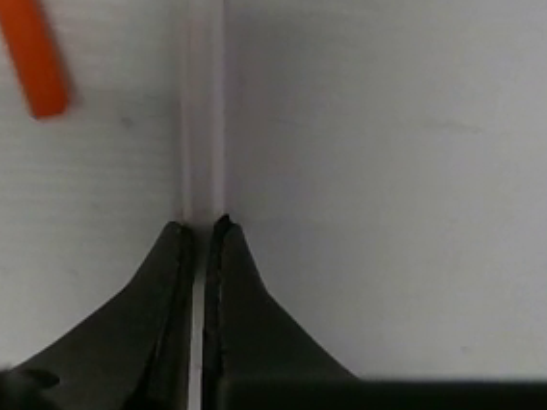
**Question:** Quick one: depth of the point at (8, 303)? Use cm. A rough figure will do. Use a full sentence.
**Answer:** The distance between the lens and the point at (8, 303) is 16 centimeters.

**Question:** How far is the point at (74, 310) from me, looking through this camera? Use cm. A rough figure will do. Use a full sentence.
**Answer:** The camera is separated from the point at (74, 310) by 16 centimeters.

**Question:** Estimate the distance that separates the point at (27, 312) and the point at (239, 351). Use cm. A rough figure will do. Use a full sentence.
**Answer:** The real-world distance between the point at (27, 312) and the point at (239, 351) is approximately 9 centimeters.

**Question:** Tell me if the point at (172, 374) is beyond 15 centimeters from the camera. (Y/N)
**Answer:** N.

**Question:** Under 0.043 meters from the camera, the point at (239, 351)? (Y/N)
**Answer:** N.

